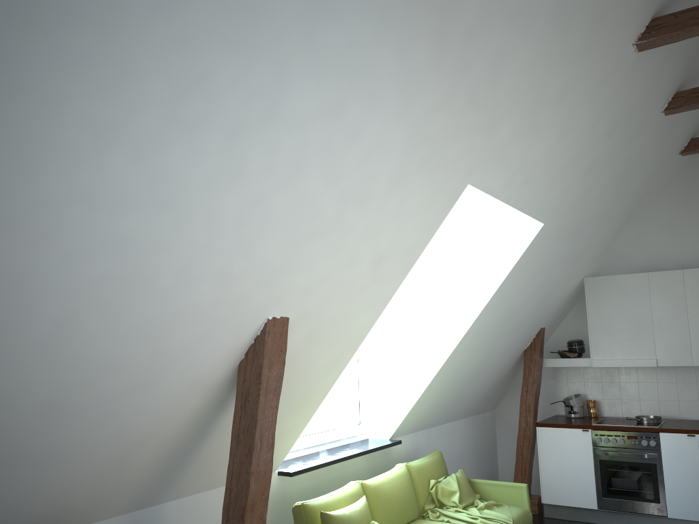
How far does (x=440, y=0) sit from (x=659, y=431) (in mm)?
4732

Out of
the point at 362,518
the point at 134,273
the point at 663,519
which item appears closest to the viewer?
the point at 134,273

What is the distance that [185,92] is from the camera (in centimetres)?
178

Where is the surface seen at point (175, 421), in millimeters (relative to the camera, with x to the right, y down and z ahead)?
(-792, 729, 2758)

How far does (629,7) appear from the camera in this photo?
11.1ft

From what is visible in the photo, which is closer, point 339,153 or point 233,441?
point 339,153

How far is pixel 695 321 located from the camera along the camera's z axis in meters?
5.64

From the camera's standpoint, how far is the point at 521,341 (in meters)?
6.05

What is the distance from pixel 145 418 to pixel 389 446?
265cm

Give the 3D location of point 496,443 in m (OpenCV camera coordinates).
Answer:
(1.70, 2.11, 7.01)

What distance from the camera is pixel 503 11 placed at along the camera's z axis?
8.53 feet

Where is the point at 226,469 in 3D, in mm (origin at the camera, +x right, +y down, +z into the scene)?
(-687, 1159, 3374)

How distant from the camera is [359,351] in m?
5.17

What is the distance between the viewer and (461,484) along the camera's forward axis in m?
4.83

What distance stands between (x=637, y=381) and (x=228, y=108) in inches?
227

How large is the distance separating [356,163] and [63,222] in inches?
47.0

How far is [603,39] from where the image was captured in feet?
11.1

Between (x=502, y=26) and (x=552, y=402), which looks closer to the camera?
(x=502, y=26)

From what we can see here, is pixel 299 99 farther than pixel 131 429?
No

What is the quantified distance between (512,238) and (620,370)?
2719 mm

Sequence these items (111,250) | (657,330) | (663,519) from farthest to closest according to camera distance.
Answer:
(657,330) → (663,519) → (111,250)

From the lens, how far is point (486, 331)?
5085 millimetres

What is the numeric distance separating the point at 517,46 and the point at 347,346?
182cm
